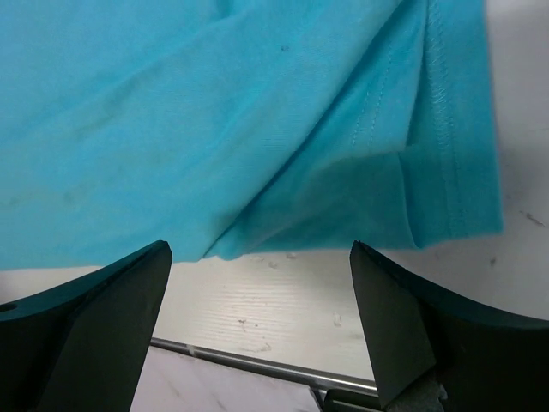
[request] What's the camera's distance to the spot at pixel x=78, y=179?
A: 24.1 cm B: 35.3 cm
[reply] A
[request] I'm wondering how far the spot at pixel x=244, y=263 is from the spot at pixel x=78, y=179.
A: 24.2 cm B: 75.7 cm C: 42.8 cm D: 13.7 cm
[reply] D
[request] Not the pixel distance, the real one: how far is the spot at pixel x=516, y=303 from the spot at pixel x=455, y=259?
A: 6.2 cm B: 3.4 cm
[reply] B
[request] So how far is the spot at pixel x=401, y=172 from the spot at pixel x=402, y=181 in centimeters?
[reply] 0.4 cm
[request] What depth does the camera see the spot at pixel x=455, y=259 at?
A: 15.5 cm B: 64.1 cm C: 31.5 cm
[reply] A
